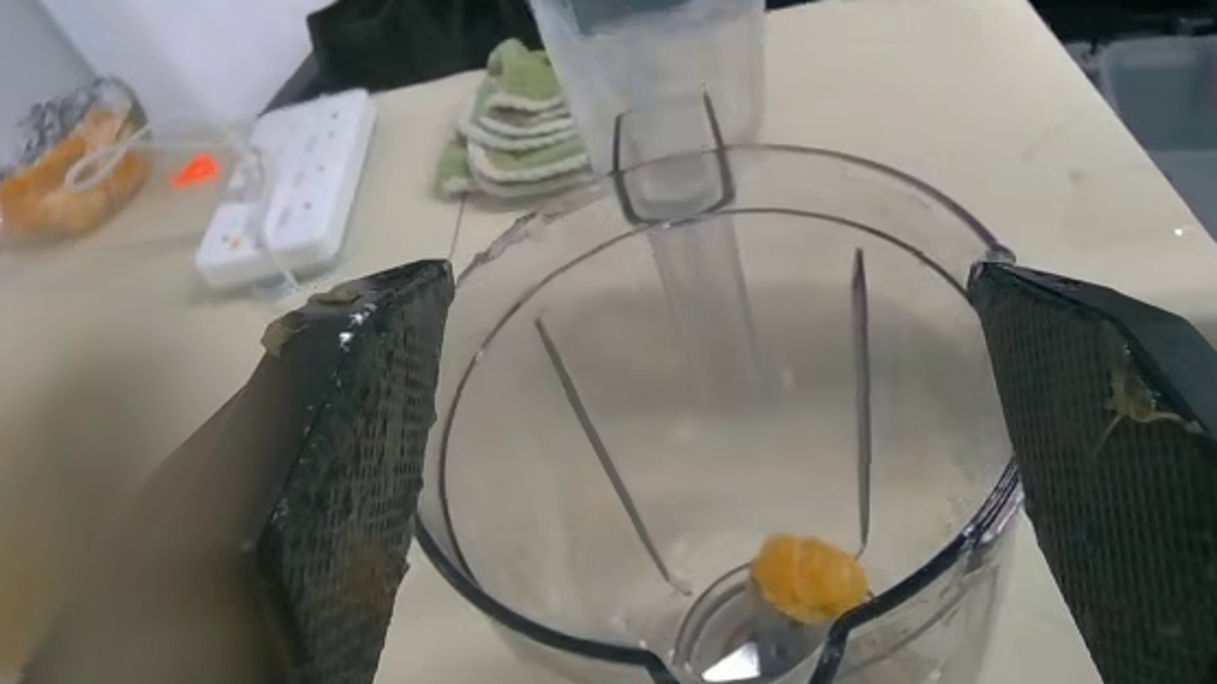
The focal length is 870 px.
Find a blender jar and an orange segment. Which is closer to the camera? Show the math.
Blender jar: at (556, 392), depth ≈ 23.3 cm
Orange segment: at (809, 578), depth ≈ 26.7 cm
Compare the depths: 23.3 < 26.7
Closer: blender jar
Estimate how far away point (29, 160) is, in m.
0.659
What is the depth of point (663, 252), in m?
0.237
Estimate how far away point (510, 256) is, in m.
0.218
